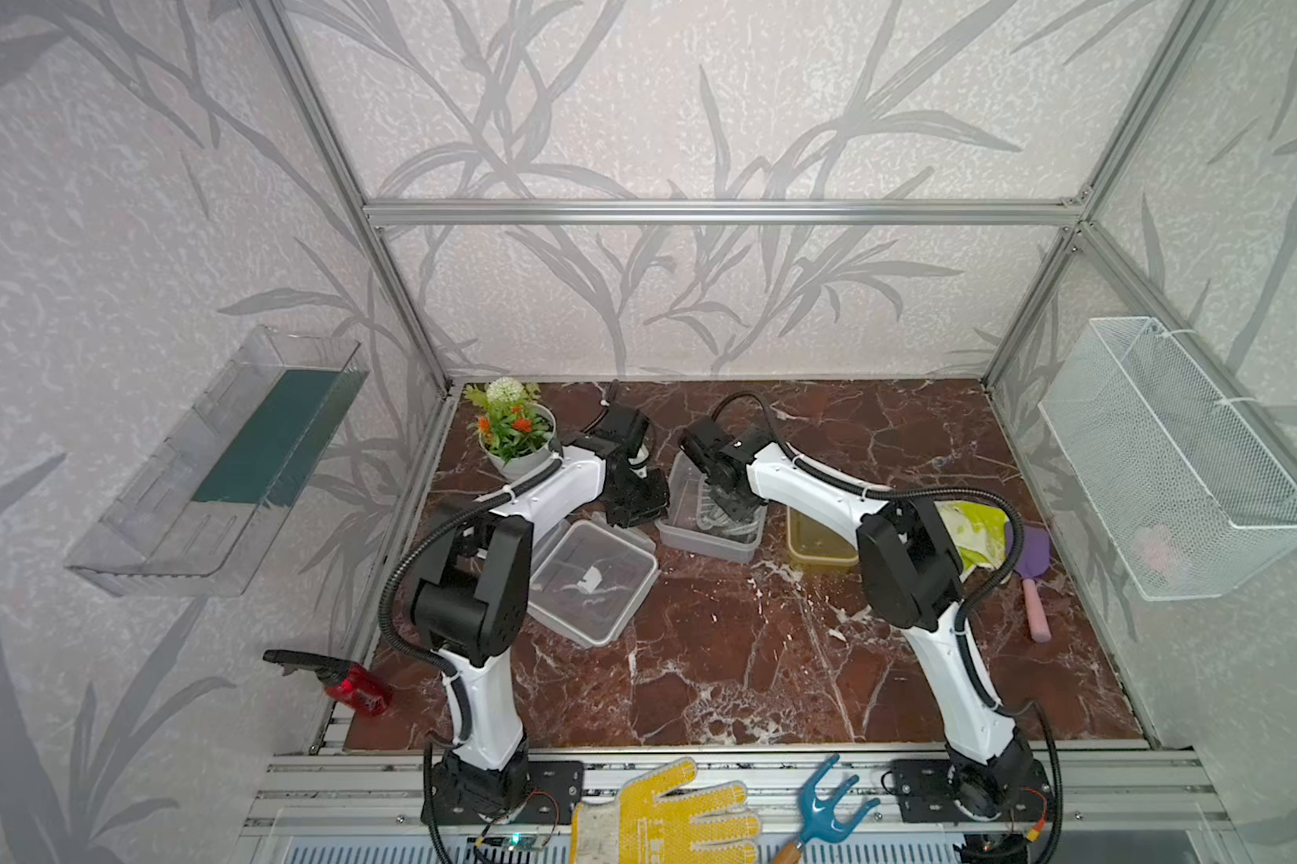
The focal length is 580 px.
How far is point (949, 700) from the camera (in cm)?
63.5
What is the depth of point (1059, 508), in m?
1.069
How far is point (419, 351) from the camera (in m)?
1.156
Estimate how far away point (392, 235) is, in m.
1.006
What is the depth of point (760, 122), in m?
0.874
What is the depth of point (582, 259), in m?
1.051
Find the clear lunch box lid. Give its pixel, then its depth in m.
(594, 583), 0.944 m
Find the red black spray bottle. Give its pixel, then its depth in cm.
(352, 686), 75.1 cm
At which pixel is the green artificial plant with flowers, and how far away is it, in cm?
(510, 423), 94.3 cm
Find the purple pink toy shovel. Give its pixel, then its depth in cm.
(1033, 561), 95.7 cm
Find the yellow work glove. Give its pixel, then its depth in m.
(653, 841), 0.711 m
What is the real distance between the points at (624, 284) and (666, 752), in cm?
78.8
